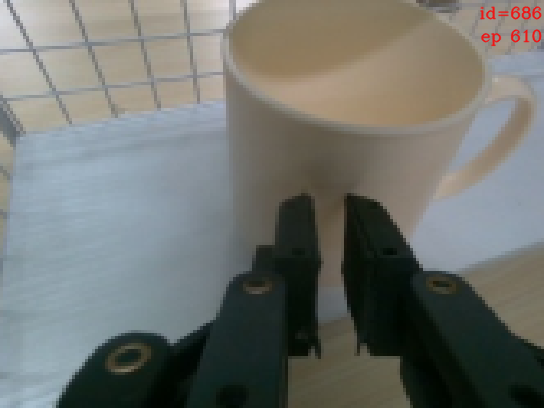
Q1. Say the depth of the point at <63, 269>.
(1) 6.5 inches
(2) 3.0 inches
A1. 1

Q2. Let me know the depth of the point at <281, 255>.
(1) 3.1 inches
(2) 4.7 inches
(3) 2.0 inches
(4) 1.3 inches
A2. 1

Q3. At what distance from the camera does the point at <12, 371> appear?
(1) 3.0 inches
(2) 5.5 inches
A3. 2

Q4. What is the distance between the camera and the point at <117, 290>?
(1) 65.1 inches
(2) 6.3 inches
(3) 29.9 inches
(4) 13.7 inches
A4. 2

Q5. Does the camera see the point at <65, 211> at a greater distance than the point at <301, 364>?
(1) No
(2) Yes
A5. 2

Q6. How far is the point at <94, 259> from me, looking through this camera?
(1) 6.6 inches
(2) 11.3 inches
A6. 1

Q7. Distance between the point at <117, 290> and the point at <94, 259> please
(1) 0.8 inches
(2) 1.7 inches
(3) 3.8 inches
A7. 1

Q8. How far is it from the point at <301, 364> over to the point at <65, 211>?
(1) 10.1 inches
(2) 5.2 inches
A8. 2

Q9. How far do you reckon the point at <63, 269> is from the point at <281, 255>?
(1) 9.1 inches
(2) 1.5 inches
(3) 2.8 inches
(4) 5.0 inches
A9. 4

